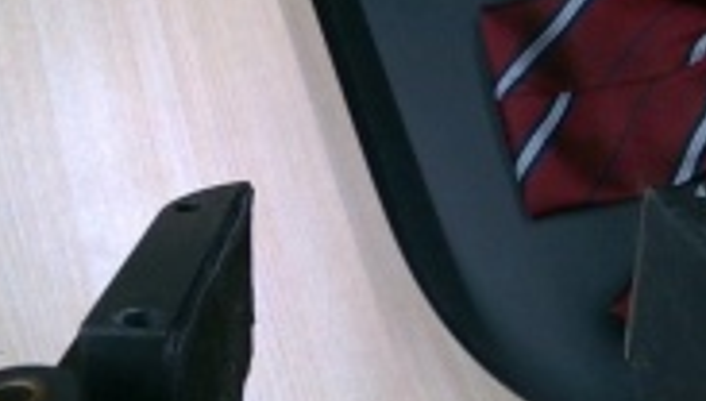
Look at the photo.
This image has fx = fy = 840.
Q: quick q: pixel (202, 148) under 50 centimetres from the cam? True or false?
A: True.
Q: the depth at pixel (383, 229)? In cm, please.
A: 23.9 centimetres.
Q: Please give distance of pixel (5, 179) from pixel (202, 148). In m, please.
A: Around 0.065 metres, point to point.
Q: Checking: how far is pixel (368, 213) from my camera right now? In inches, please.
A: It's about 9.5 inches away.
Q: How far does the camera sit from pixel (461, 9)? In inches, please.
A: Roughly 9.8 inches.
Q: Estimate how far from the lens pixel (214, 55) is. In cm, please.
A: About 26.3 centimetres.
